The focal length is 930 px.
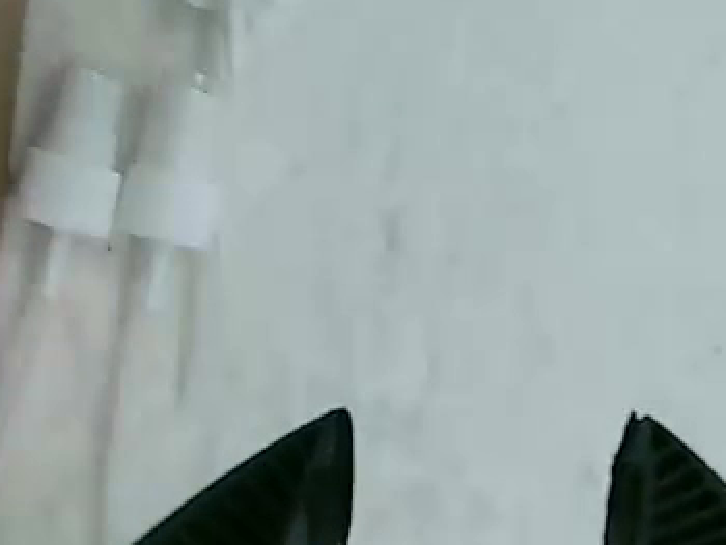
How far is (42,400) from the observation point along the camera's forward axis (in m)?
0.251

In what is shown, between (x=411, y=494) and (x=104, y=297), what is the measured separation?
9.8 cm

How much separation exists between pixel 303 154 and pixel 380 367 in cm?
6.0

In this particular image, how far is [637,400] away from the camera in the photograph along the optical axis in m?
0.257

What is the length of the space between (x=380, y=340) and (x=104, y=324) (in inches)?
2.85

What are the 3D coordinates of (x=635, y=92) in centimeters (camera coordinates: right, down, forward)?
(7.4, -4.9, 25.5)

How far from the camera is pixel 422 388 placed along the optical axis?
0.833 ft

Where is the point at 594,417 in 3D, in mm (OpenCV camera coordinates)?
(65, 41, 257)

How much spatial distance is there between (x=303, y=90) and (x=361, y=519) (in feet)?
0.383

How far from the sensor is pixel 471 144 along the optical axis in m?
0.252

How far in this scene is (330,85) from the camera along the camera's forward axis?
0.250m

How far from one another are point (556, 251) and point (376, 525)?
0.091 m

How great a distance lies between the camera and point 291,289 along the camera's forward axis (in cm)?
25.1

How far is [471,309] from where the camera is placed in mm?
254

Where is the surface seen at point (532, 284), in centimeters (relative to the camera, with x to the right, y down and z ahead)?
(4.6, 0.3, 25.4)

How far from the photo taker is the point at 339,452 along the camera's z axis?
132 mm

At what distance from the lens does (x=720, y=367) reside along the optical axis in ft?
0.848

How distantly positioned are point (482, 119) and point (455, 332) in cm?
5.8
